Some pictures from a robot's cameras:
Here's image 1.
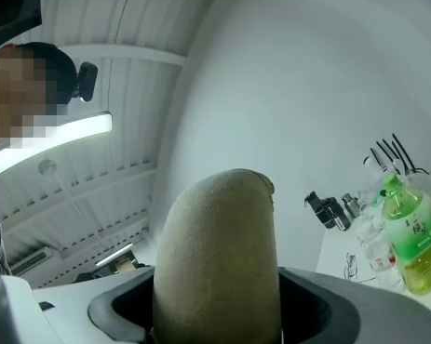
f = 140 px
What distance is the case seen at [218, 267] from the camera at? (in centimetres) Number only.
6
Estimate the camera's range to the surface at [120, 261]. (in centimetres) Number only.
359
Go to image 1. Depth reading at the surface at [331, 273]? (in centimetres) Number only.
37
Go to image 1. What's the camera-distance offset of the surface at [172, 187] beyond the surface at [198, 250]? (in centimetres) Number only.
214
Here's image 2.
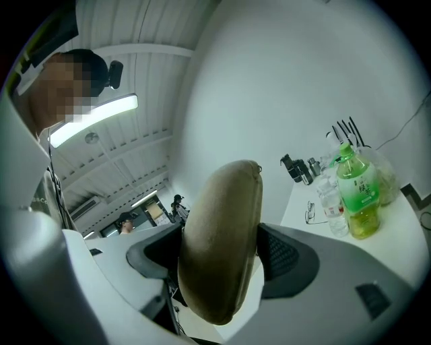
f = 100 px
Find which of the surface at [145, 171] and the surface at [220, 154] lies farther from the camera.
surface at [145, 171]
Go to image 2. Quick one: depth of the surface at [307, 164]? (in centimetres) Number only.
62
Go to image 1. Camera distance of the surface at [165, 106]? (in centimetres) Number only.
186
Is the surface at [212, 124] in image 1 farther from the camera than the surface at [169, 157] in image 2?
no
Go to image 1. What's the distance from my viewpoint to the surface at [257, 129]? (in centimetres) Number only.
108
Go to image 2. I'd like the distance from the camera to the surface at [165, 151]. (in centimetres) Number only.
286
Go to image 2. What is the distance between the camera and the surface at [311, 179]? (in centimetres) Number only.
58
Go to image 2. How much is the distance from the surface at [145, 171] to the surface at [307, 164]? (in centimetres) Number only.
385
